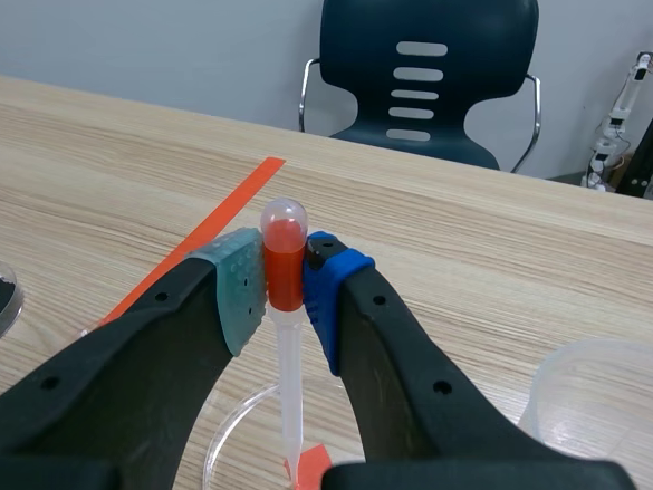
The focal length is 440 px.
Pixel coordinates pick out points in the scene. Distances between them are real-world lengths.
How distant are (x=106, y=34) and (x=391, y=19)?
0.592 meters

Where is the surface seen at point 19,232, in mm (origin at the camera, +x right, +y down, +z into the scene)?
(-236, -9, 330)

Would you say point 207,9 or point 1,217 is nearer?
point 1,217

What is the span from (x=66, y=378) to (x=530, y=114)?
1.468 m

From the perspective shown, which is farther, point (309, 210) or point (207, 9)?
point (207, 9)

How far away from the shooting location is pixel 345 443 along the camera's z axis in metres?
0.216

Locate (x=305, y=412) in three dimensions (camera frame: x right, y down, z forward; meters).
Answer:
(-0.011, 0.087, 0.228)

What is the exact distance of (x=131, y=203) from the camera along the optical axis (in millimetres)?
363

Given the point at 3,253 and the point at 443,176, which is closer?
the point at 3,253

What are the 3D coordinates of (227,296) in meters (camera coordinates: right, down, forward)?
(-0.024, 0.012, 0.105)

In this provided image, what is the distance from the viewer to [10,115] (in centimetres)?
48.6

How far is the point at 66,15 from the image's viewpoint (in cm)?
83.9

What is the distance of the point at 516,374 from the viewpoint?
250 mm

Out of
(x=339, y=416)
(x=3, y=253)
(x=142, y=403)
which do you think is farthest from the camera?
(x=3, y=253)

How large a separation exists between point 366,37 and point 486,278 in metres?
0.779

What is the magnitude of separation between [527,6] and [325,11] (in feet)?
1.331

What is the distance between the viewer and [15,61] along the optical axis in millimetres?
866

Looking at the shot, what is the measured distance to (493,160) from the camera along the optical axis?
3.347 ft

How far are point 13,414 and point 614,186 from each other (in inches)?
73.77

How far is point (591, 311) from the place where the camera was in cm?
28.7

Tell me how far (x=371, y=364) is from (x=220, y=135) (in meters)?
0.423

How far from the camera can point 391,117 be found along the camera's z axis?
42.28 inches

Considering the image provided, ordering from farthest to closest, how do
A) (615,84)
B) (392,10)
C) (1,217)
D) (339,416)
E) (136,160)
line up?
(615,84) > (392,10) > (136,160) > (1,217) > (339,416)
